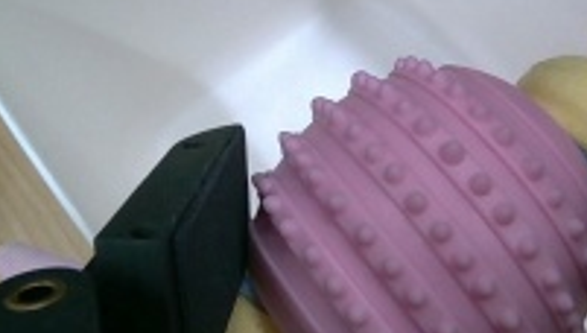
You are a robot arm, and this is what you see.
measured distance the pink knobbly ball at [430, 240] to the spot at [150, 18]	0.21 m
measured distance the spot at [252, 252] to the spot at [559, 109]	0.05 m
measured distance the spot at [132, 322] to the spot at [33, 39]	0.18 m
measured distance the spot at [319, 311] to the spot at [264, 302]	0.01 m
distance from camera to the spot at [559, 109]	0.09 m
farther item, the spot at [150, 18] vs the spot at [132, 322]	the spot at [150, 18]
more remote of the spot at [264, 302] and the spot at [33, 39]	the spot at [33, 39]
